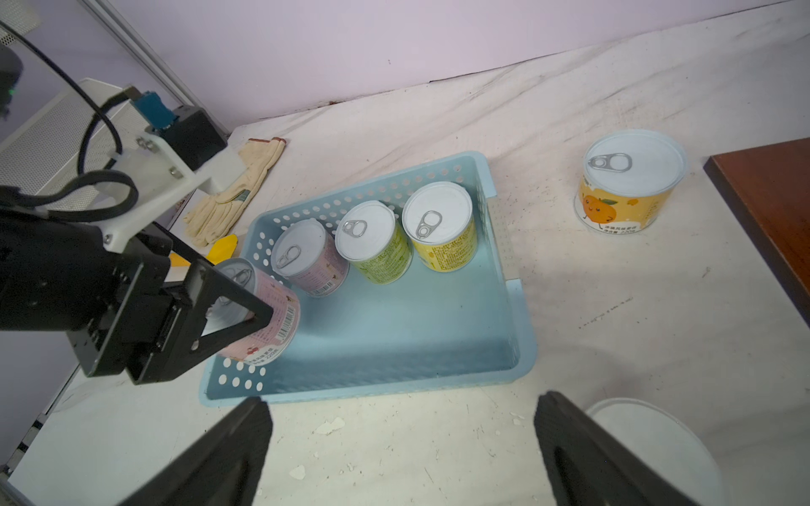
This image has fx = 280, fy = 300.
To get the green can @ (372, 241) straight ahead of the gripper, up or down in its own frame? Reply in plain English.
To aim directly at the green can @ (372, 241), the end effector must shift, in its own frame, down.
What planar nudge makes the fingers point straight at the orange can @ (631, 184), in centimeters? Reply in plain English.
To line the gripper up with the orange can @ (631, 184), it should move 20.2 cm to the right and 2.2 cm up.
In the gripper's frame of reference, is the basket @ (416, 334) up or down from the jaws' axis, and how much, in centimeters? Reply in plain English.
The up/down offset of the basket @ (416, 334) from the tool axis, in the gripper's frame, is 12.8 cm down.
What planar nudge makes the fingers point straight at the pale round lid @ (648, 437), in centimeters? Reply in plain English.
To line the gripper up with the pale round lid @ (648, 437), it should move 13.8 cm to the right and 7.2 cm down.
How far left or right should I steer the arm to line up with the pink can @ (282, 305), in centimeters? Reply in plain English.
In the left-right direction, the pink can @ (282, 305) is displaced from the claw by 10.8 cm to the left.
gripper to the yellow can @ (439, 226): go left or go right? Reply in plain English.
Compared with the jaws, the yellow can @ (439, 226) is off to the right.
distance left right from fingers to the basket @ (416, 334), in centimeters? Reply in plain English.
The sideways correction needed to align the end effector with the basket @ (416, 334) is 1.6 cm to the right.
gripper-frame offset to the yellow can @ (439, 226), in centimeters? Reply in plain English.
Measured from the fingertips in gripper coordinates, the yellow can @ (439, 226) lies 3.8 cm to the right, 2.5 cm down and 20.7 cm forward.
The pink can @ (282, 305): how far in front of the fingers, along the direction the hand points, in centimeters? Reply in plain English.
The approach-axis offset between the TCP and the pink can @ (282, 305) is 14.5 cm.
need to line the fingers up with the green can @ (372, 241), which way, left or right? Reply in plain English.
Compared with the jaws, the green can @ (372, 241) is off to the left.
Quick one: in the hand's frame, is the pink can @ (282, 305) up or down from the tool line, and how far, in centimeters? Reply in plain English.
The up/down offset of the pink can @ (282, 305) from the tool axis, in the tool frame, is 7.2 cm down.
